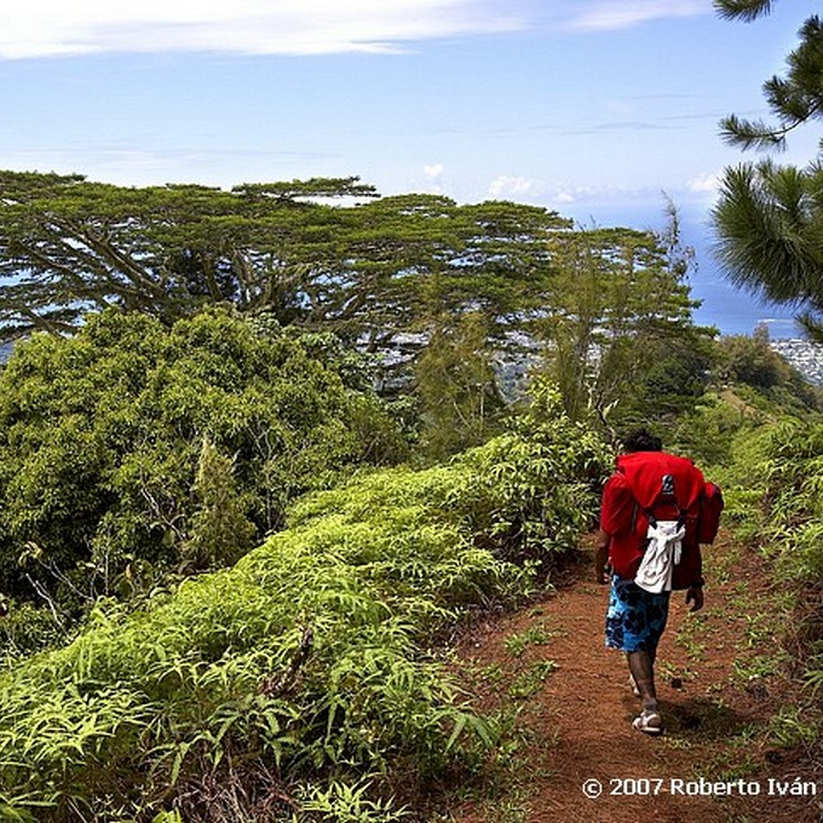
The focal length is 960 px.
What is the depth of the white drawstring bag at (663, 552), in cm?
369.9
